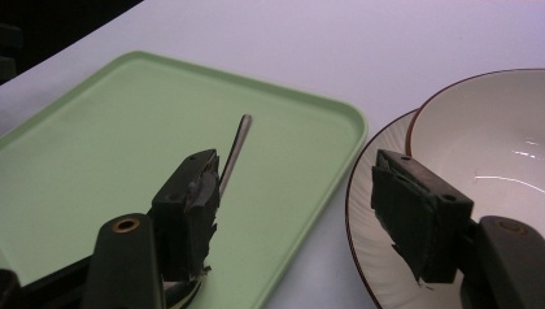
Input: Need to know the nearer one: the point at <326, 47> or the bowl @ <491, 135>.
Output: bowl @ <491, 135>
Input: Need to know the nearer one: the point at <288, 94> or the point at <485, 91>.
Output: point at <485, 91>
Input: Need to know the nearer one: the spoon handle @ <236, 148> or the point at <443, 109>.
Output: point at <443, 109>
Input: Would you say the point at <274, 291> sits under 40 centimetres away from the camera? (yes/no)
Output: yes
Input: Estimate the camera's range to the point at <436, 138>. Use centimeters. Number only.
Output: 17.9
